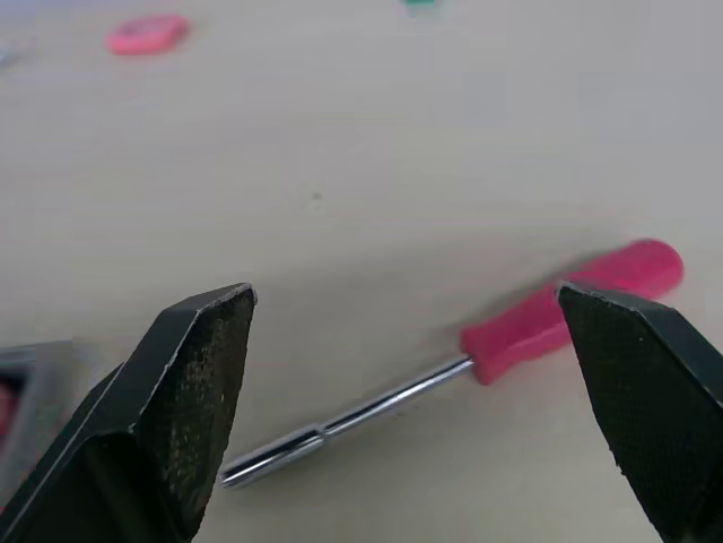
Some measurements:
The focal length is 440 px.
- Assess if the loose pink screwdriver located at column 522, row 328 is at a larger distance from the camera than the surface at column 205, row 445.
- Yes.
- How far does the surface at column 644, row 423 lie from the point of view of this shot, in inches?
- Around 3 in.
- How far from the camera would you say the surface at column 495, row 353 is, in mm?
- It's roughly 148 mm from the lens.
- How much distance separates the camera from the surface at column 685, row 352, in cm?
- Roughly 6 cm from the viewpoint.
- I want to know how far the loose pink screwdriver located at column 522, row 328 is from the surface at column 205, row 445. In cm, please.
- Just about 11 cm.
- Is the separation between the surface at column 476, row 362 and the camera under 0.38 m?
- Yes.
